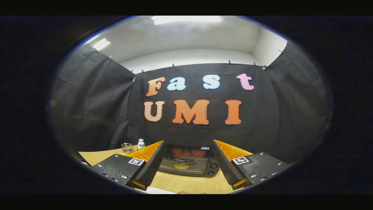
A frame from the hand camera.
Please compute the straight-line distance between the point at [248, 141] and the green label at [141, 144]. Just about 31.5 inches.
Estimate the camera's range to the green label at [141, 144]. The depth is 19.7 inches.
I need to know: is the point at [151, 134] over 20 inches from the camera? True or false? true
